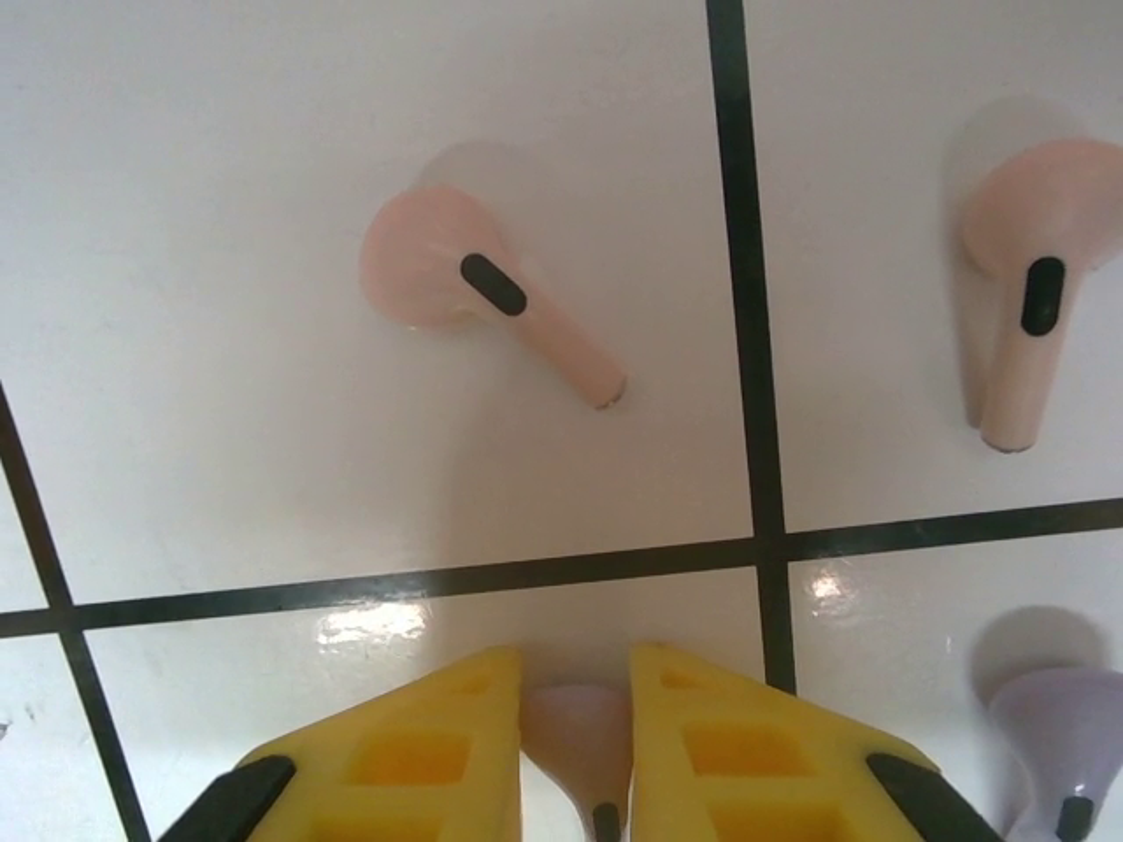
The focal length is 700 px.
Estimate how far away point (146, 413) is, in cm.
9.1
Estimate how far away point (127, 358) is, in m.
0.089
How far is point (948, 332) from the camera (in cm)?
8.1
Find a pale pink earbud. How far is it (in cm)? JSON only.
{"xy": [1043, 220], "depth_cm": 6.9}
